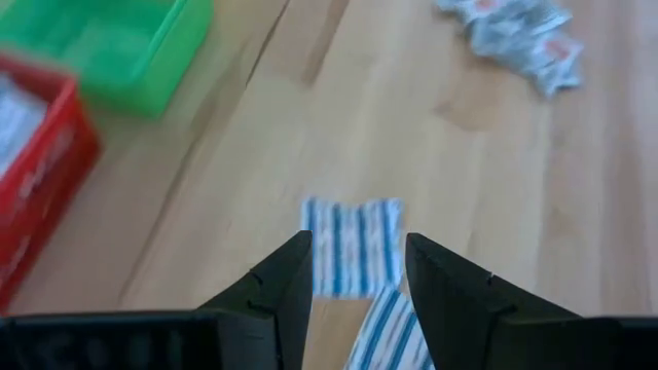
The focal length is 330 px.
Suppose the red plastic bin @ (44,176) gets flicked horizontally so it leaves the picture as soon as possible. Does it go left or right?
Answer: left
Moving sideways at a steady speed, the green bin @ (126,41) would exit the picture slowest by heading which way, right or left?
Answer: right
